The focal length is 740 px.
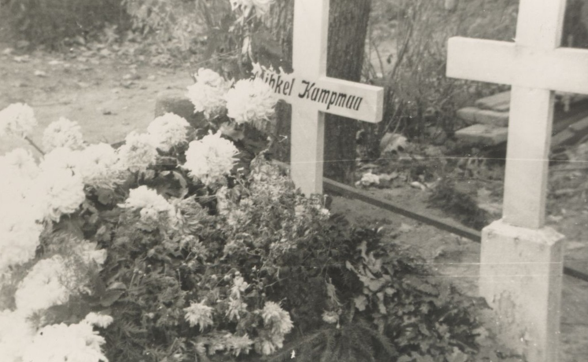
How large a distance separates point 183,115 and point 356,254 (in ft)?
3.95

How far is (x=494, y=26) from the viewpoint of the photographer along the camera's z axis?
4.87m

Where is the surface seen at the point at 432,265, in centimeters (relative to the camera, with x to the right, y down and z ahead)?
(52, 32, 277)

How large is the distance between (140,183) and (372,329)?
97 cm

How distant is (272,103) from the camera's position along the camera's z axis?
280cm

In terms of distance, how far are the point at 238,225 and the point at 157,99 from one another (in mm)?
1362

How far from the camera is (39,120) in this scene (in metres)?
4.84

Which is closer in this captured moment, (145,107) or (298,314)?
(298,314)

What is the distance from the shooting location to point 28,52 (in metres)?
5.60

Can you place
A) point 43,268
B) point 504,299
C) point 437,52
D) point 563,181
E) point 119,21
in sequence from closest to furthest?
point 43,268
point 504,299
point 563,181
point 437,52
point 119,21

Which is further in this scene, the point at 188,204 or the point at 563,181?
the point at 563,181

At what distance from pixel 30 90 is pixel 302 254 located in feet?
11.4

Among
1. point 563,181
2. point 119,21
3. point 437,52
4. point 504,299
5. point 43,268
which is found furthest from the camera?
point 119,21

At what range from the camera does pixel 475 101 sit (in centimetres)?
457

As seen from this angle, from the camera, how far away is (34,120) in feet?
8.81

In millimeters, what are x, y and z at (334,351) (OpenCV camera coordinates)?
(131, 548, 2364)

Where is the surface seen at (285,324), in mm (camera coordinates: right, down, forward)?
(-27, 464, 2387)

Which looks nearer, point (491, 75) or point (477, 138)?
point (491, 75)

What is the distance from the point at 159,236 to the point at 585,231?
2.06 metres

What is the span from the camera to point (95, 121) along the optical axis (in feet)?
15.8

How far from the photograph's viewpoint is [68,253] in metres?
2.32

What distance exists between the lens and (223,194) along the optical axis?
2567 mm

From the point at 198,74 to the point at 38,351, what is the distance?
50.4 inches
